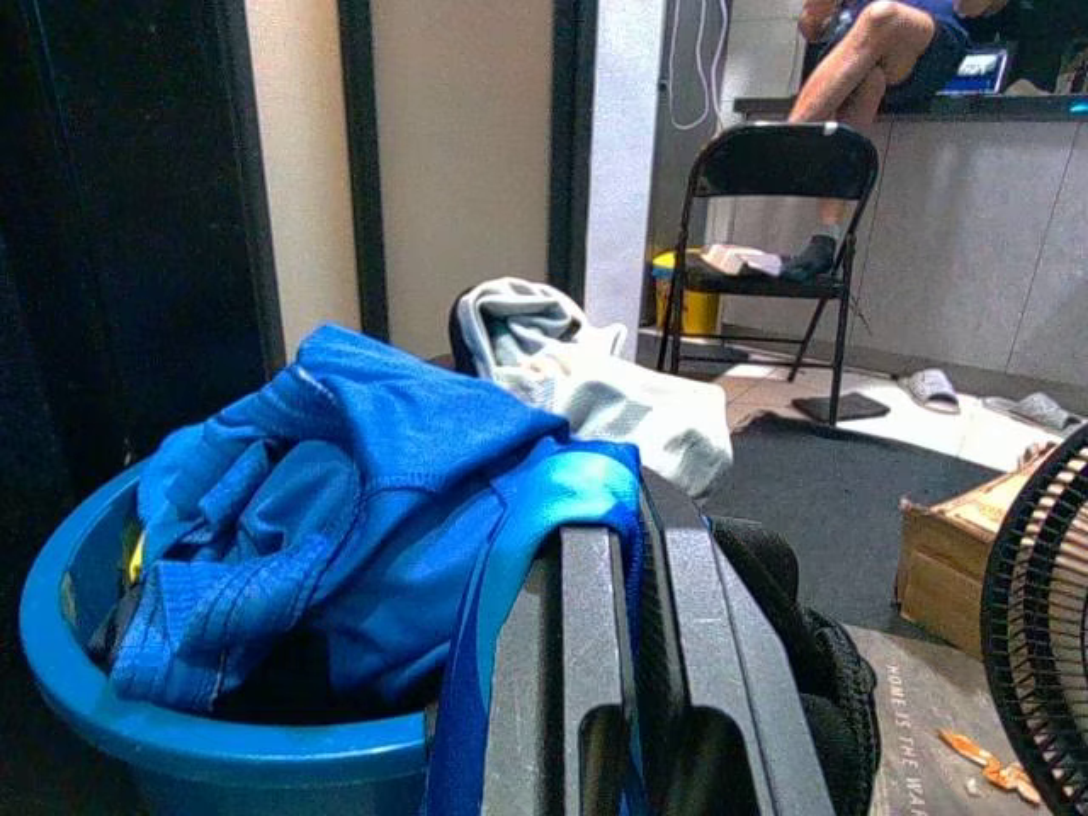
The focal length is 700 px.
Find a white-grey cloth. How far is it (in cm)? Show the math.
Pixel: (595, 381)
Endpoints: (459, 299), (731, 456)
Size in pixels = sqrt((731 - 459)^2 + (456 - 299)^2) = 314 px
Real size ≈ 17.1 cm
Depth = focal length * real size / size in pixels = 700 * 17.1 / 314 = 38.1 cm
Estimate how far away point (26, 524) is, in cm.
37.0
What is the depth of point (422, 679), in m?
0.25
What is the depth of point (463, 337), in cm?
39.6
